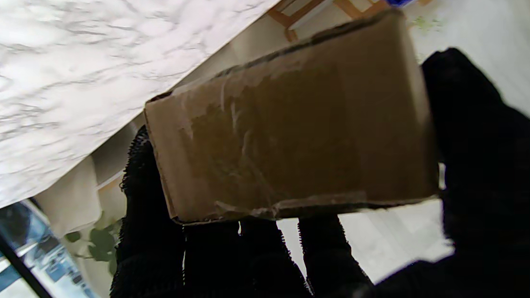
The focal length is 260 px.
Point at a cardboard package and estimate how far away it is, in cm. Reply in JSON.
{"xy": [294, 137], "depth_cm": 7.0}
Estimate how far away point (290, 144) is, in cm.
7.0
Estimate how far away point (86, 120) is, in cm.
40.0
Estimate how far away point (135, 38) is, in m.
0.297
